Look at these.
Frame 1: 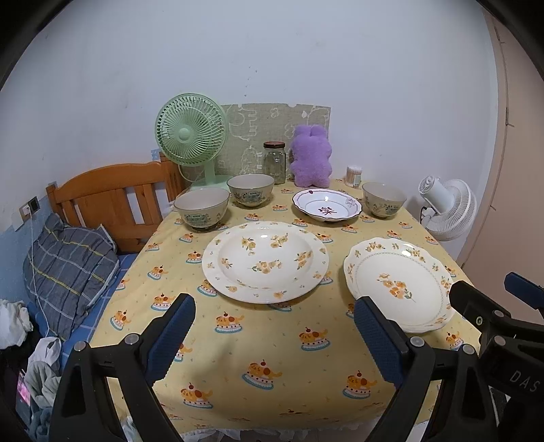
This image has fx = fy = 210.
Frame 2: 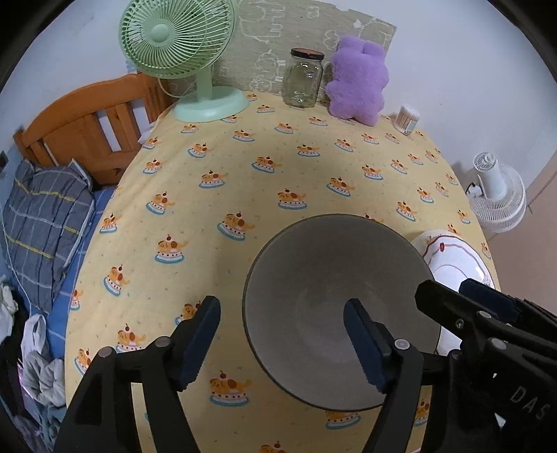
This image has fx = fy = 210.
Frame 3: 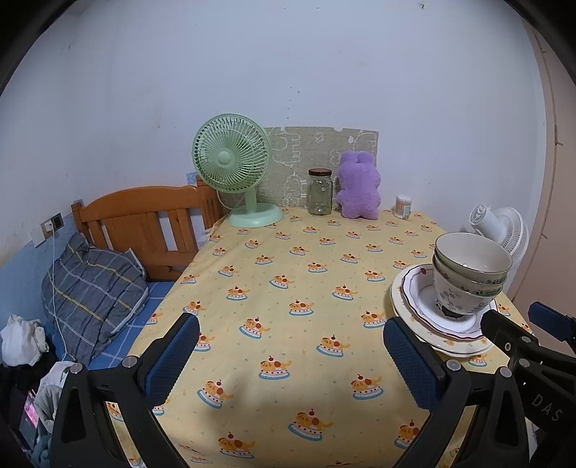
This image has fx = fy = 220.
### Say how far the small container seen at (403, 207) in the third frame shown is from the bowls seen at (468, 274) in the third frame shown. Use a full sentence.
The 3D distance between the small container seen at (403, 207) in the third frame shown and the bowls seen at (468, 274) in the third frame shown comes to 49.8 centimetres.

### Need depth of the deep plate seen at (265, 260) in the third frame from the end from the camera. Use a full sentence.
Looking through the camera, the deep plate seen at (265, 260) in the third frame from the end is about 36.2 centimetres away.

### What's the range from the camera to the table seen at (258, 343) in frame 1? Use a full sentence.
In camera coordinates, the table seen at (258, 343) in frame 1 has a depth of 23.7 centimetres.

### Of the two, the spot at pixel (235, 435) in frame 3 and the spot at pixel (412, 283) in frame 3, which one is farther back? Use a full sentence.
Between the spot at pixel (235, 435) in frame 3 and the spot at pixel (412, 283) in frame 3, the more distant from the lens is the spot at pixel (412, 283) in frame 3.

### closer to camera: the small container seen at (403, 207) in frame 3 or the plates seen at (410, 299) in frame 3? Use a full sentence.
Of the small container seen at (403, 207) in frame 3 and the plates seen at (410, 299) in frame 3, the camera is closer to the plates.

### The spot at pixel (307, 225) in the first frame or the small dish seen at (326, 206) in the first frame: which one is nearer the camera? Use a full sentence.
From the camera's viewpoint, the closer of the spot at pixel (307, 225) in the first frame and the small dish seen at (326, 206) in the first frame is the spot at pixel (307, 225) in the first frame.

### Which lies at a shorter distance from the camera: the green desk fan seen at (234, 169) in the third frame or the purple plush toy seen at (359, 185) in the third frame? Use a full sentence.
Comparing how far the green desk fan seen at (234, 169) in the third frame and the purple plush toy seen at (359, 185) in the third frame are from the camera, the nearer is the green desk fan.

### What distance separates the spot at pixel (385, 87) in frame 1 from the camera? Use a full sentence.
Seen from the camera, the spot at pixel (385, 87) in frame 1 lies at a depth of 55.6 centimetres.

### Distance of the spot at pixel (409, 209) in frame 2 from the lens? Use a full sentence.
The camera is separated from the spot at pixel (409, 209) in frame 2 by 29.7 centimetres.

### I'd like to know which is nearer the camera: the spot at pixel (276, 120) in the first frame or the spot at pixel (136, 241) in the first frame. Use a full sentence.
Of the spot at pixel (276, 120) in the first frame and the spot at pixel (136, 241) in the first frame, the shallower in depth is the spot at pixel (276, 120) in the first frame.

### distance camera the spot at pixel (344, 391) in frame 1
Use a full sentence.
The spot at pixel (344, 391) in frame 1 is at a depth of 17.8 centimetres.

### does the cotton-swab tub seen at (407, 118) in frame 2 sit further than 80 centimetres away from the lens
No.

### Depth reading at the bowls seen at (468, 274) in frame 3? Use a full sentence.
Along the camera's viewing axis, the bowls seen at (468, 274) in frame 3 is 20.0 centimetres out.

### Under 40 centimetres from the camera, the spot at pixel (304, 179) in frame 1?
No.

